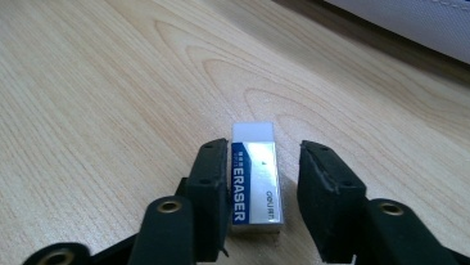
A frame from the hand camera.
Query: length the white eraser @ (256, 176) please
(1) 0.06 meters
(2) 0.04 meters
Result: 2
